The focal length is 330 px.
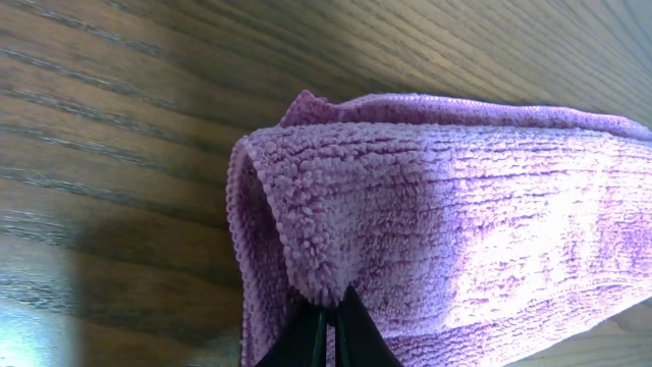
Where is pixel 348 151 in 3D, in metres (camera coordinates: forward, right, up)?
(0.097, 0.006, 0.010)

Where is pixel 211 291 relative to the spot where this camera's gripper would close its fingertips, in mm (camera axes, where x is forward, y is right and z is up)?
(6, -35, 1)

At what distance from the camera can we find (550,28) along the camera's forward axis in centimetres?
19.2

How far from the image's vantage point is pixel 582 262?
17.7 centimetres

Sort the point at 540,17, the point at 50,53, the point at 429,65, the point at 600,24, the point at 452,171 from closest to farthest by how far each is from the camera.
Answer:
the point at 50,53 → the point at 452,171 → the point at 429,65 → the point at 540,17 → the point at 600,24

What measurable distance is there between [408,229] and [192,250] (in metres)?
0.07

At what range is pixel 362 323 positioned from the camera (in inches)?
2.72

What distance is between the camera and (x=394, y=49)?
0.14 meters

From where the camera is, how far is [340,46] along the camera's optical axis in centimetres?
12.6

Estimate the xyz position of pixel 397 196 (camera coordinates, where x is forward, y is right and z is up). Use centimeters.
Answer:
(10.7, 2.2, -0.4)

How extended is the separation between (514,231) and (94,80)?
16.3cm

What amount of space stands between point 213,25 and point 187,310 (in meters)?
0.09

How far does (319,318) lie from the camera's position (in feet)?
0.24

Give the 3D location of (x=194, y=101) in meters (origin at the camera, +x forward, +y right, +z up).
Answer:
(0.101, -0.041, 0.025)

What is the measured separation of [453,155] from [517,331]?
98 mm

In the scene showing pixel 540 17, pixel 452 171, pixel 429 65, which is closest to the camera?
pixel 452 171

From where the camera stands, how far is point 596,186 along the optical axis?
0.18 metres

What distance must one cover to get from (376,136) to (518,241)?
90 mm

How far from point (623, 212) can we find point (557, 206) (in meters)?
0.07

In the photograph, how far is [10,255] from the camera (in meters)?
0.08

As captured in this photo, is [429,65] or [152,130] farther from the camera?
[429,65]

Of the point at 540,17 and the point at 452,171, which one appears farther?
the point at 540,17

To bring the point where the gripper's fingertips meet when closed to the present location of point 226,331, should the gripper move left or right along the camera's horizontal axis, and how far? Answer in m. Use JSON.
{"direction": "left", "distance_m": 0.031}

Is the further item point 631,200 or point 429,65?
point 631,200

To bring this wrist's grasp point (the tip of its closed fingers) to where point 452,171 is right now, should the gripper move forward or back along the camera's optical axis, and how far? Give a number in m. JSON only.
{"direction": "forward", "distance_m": 0.025}

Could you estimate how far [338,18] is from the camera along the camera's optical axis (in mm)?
126

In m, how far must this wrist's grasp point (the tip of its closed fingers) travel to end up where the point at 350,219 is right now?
0.03
